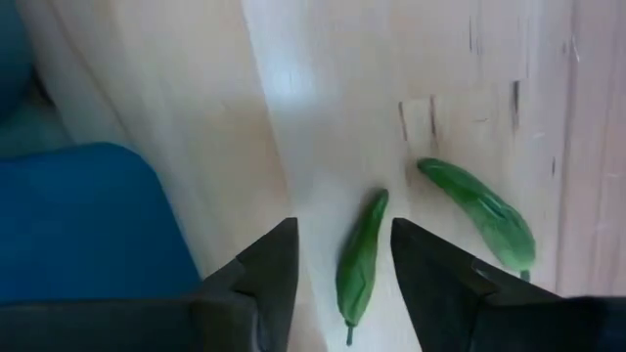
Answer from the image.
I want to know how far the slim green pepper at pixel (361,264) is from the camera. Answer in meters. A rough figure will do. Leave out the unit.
0.12
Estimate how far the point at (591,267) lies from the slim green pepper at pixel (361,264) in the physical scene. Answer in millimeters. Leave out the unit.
88
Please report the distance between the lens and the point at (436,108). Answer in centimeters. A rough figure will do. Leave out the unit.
10
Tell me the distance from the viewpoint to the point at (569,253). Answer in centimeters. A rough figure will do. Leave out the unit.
12
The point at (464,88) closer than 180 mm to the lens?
yes
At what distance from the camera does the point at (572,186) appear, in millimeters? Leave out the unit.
110
